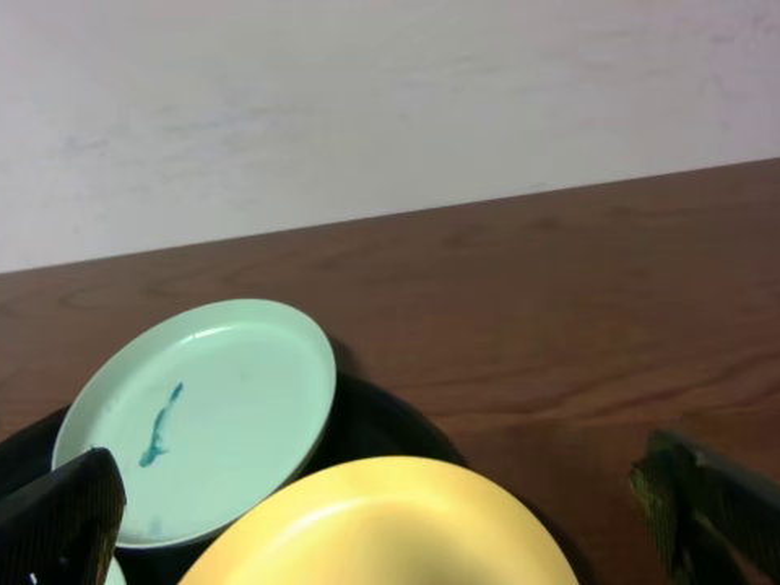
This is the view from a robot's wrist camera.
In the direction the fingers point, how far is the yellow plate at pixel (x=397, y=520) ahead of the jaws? 4.5 in
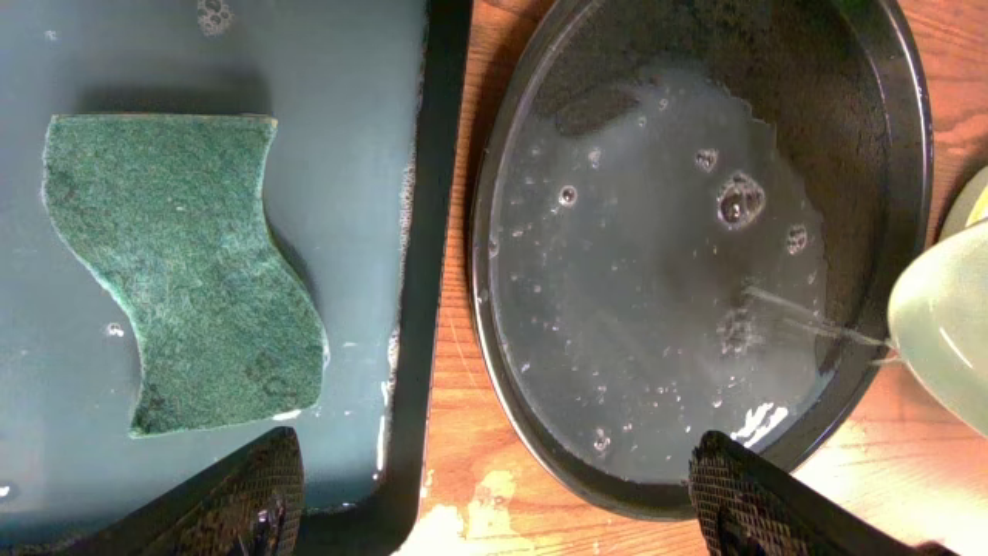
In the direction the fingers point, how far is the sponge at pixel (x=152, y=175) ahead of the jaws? 4.5 in
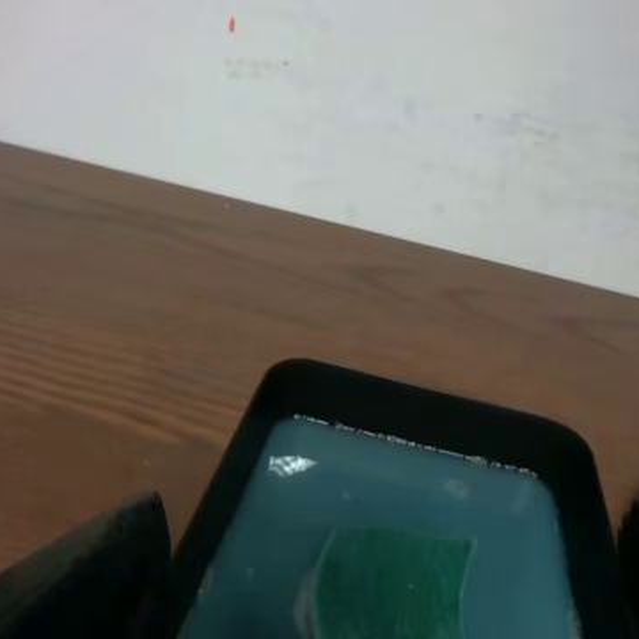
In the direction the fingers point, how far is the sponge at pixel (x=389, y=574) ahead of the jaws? 4.6 in
